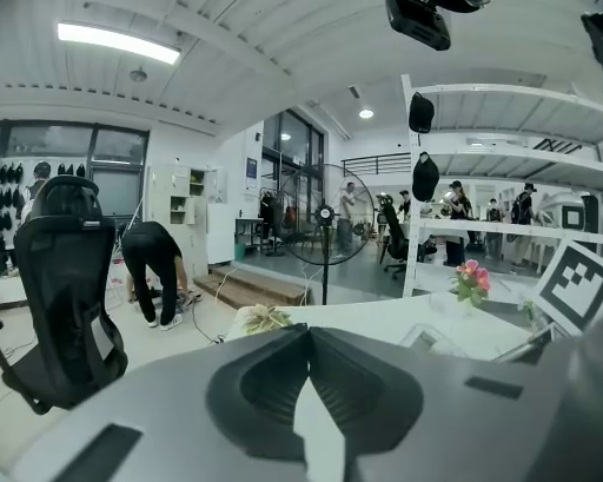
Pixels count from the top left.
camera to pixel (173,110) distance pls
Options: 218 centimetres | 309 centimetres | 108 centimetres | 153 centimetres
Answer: 218 centimetres
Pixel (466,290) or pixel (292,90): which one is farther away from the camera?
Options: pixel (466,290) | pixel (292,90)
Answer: pixel (292,90)
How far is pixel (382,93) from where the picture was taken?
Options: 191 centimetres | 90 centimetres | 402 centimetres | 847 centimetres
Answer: 402 centimetres
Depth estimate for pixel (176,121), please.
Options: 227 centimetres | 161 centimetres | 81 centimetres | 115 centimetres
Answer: 227 centimetres
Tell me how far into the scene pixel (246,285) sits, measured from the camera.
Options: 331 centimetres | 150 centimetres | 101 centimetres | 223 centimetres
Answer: 223 centimetres
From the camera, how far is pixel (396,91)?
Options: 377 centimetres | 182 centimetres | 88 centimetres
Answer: 377 centimetres
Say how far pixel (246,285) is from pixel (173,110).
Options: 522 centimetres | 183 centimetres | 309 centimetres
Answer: 309 centimetres
